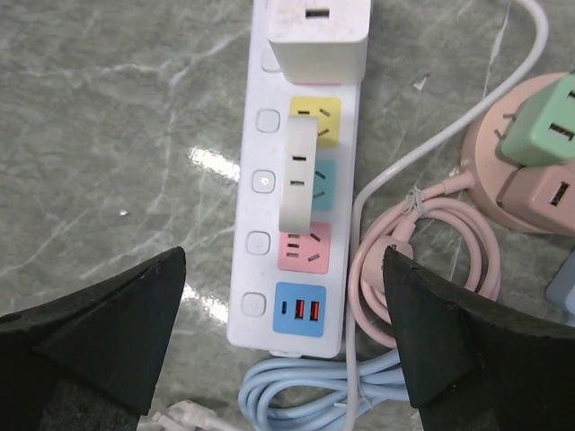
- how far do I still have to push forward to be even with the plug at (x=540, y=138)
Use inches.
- Measured along the approach axis, the fingertips are short of the plug at (x=540, y=138) by 2.4 inches.
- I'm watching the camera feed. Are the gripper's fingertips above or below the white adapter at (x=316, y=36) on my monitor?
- In the picture, the gripper's fingertips are below the white adapter at (x=316, y=36).
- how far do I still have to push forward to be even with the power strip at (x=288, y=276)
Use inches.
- Measured along the approach axis, the fingertips are short of the power strip at (x=288, y=276) by 1.5 inches.
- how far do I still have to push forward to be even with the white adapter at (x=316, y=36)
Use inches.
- Measured along the approach axis, the fingertips are short of the white adapter at (x=316, y=36) by 4.2 inches.
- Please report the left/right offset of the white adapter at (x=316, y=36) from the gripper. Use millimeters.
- The lateral offset of the white adapter at (x=316, y=36) from the gripper fingertips is 16 millimeters to the right.
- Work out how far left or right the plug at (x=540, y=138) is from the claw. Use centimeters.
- Taken left-right from the claw, the plug at (x=540, y=138) is located 12.9 centimeters to the right.
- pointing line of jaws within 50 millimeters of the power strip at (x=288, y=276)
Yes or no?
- no
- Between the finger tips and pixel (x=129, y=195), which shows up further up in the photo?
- In the photo, pixel (x=129, y=195) appears further up.
